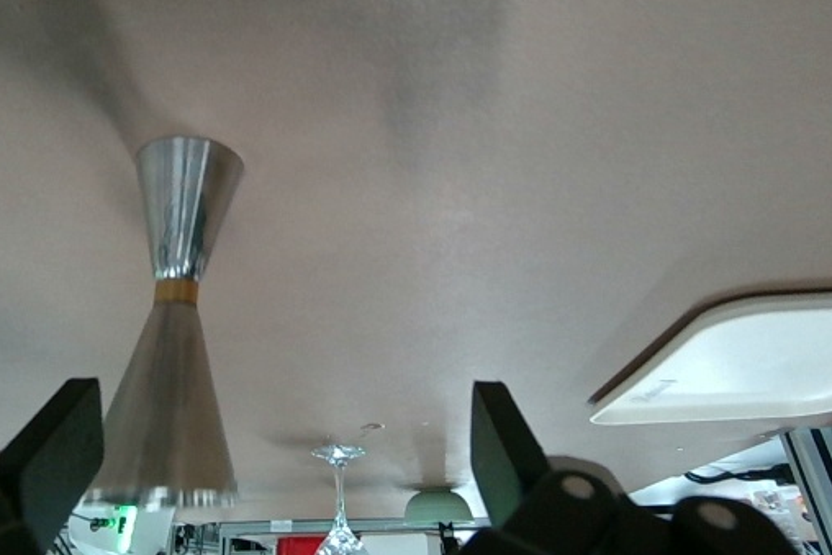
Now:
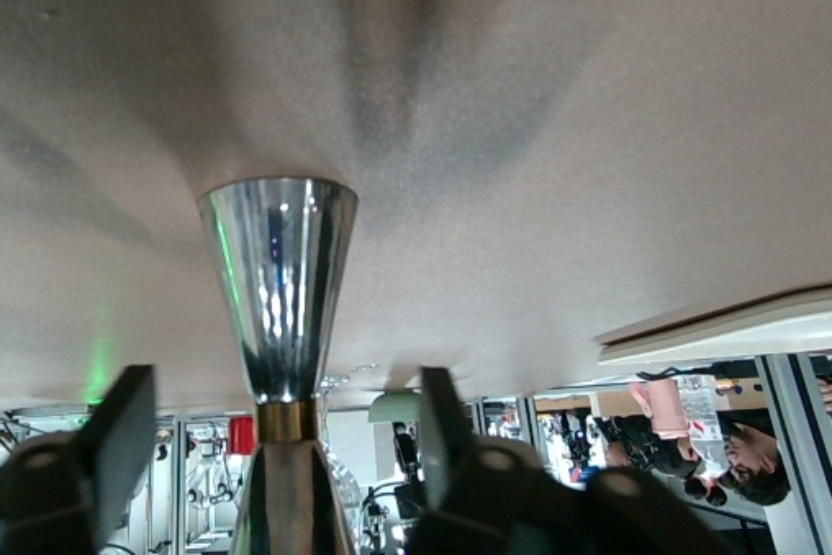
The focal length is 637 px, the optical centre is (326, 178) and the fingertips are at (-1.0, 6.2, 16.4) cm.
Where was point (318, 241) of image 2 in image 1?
[212, 184]
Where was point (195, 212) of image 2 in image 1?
[135, 171]
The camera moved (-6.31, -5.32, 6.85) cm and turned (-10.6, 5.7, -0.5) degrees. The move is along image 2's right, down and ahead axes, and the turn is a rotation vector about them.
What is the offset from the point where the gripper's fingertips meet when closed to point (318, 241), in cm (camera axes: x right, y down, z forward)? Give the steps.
Match in image 1: (212, 184)
Lens distortion: small
Without the rotation = (212, 184) rotated by (10.6, -5.7, 0.5) degrees = (143, 62)
Parallax in y = 62 − 241 = -179 px
Pixels from centre = 62 − 178 = -116 px
Depth = (focal length × move down − pixels from centre × move ahead) ÷ parallax = (637 × (-5.32) − (-116) × 6.85) ÷ (-179) = (-3388.84 − (-794.6)) ÷ (-179) = -2594.24 ÷ (-179) = 14.5 cm
Right of the camera = (x − centre x) × depth ÷ focal length = (318 − 326) × 14.5 ÷ 637 = -0.2 cm
Down from the camera = (y − centre y) × depth ÷ focal length = (241 − 178) × 14.5 ÷ 637 = 1.4 cm
From the fingertips = (right, down, depth) − fingertips = (-0.2, 1.4, 14.5) − (-1.0, 6.2, 16.4) = (0.8, -4.8, -1.9) cm
Between the fingers? no
